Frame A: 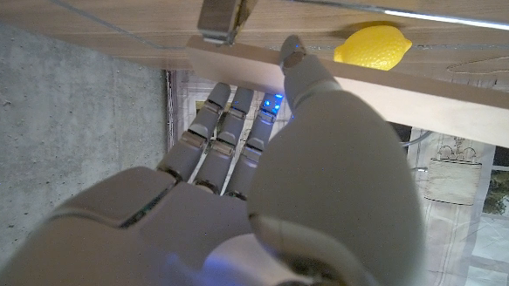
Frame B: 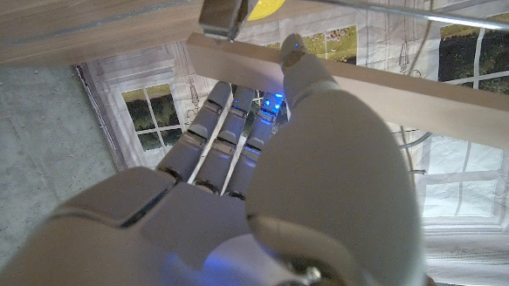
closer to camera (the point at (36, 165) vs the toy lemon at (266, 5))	the toy lemon at (266, 5)
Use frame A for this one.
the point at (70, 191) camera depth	496mm
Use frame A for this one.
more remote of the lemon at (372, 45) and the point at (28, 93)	the point at (28, 93)
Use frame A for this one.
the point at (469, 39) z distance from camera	278mm
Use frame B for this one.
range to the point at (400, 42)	491mm
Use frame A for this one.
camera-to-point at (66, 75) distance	469mm
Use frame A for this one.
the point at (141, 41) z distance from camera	404mm
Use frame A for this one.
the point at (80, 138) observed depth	509mm
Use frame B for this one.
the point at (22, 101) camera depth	502mm
